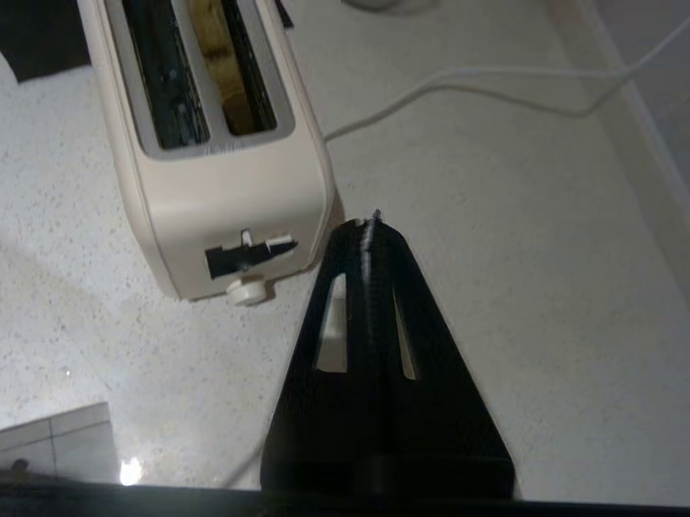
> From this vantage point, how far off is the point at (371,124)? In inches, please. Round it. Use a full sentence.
The distance from the camera to the point at (371,124) is 20 inches.
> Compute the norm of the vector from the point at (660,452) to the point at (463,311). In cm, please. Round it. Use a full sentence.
The distance of the point at (660,452) from the point at (463,311) is about 24 centimetres.
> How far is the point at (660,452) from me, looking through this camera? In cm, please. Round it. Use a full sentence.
From the viewpoint of this photo, the point at (660,452) is 47 centimetres away.
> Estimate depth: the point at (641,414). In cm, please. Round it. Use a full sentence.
Relative to the camera, the point at (641,414) sits at a depth of 48 centimetres.
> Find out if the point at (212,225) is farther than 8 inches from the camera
yes
